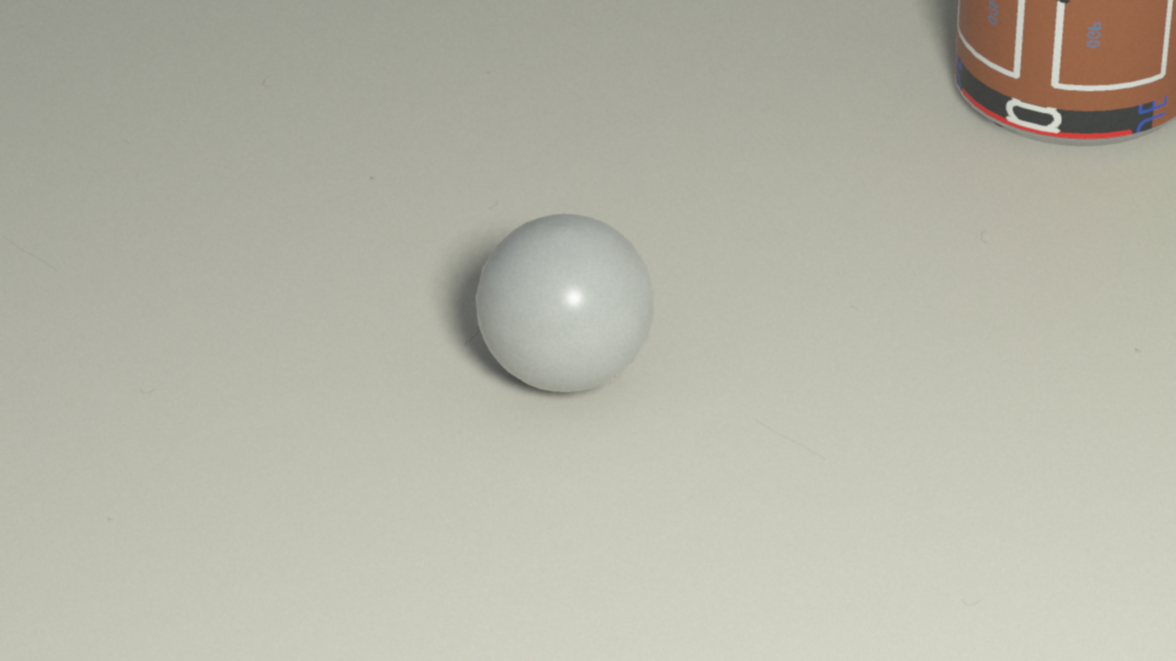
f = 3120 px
What's farther from the viewpoint: the point at (970, 41) or the ball @ (565, 302)?
the point at (970, 41)
What's the as-the-crow-flies distance from the ball @ (565, 302) to the point at (71, 442)?
~0.124 m
How far into the scene is the point at (603, 252), counting from the camera?
~0.734 m
How far does the point at (650, 296) lie from the point of view of this shot?
~0.742 m
What distance separates the point at (1147, 32) from the camera?
~0.815 m
Estimate depth: the point at (1030, 87).
~0.827 m
I want to know how far the point at (71, 442) is from the camera.
~0.745 m
What's the spatial distance between the point at (1030, 87) and the point at (650, 296)?
~0.144 m
